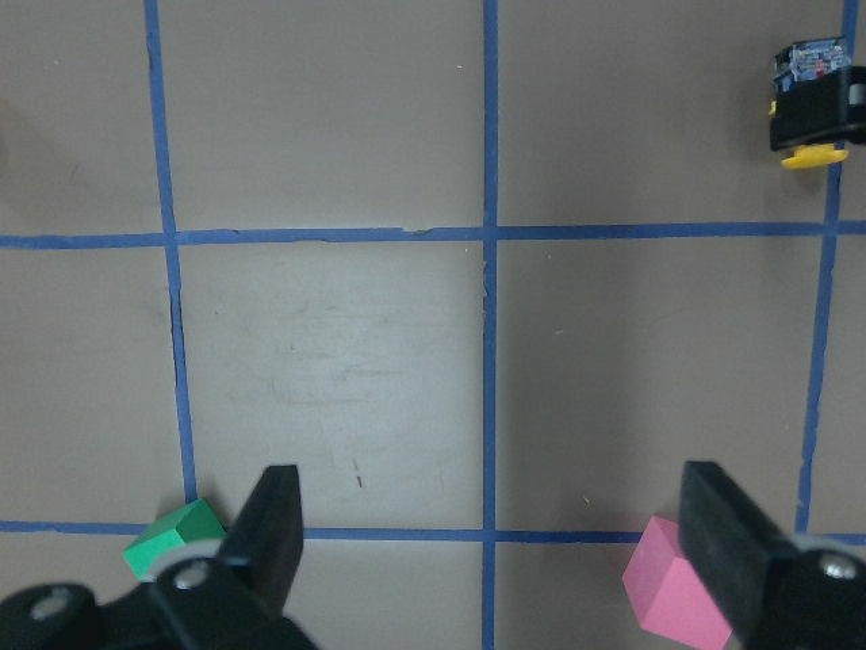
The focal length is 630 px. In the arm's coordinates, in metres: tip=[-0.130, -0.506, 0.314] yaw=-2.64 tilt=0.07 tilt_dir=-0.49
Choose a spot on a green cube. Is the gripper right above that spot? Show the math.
Green cube: pixel (191, 524)
Spot straight below the gripper: (485, 310)
Gap right in the picture ≈ -0.227 m
Gap up in the picture ≈ -0.161 m
Picture right, in the arm's axes = (cos(yaw), sin(yaw)) = (cos(-2.64), sin(-2.64)) = (-0.877, -0.481)
Picture up, in the arm's axes = (-sin(yaw), cos(yaw)) = (0.481, -0.877)
Move = gap right × picture right + gap up × picture up = -0.227 × (-0.877, -0.481) + (-0.161) × (0.481, -0.877) = (0.122, 0.250) m
Goal = tip + move = (-0.130, -0.506) + (0.122, 0.250) = (-0.008, -0.256) m
Length of the move = √(0.122² + 0.250²) = 0.278 m
Lined up (within 0.02 m)? 0.278 ≥ 0.02, so no
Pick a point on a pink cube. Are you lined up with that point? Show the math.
Pink cube: pixel (674, 608)
Spot straight below the gripper: (485, 310)
Gap right in the picture ≈ 0.129 m
Gap up in the picture ≈ -0.200 m
Picture right, in the arm's axes = (cos(yaw), sin(yaw)) = (cos(-2.64), sin(-2.64)) = (-0.877, -0.481)
Picture up, in the arm's axes = (-sin(yaw), cos(yaw)) = (0.481, -0.877)
Move = gap right × picture right + gap up × picture up = 0.129 × (-0.877, -0.481) + (-0.200) × (0.481, -0.877) = (-0.209, 0.113) m
Goal = tip + move = (-0.130, -0.506) + (-0.209, 0.113) = (-0.339, -0.393) m
Length of the move = √((-0.209)² + 0.113²) = 0.238 m
Lined up (within 0.02 m)? 0.238 ≥ 0.02, so no
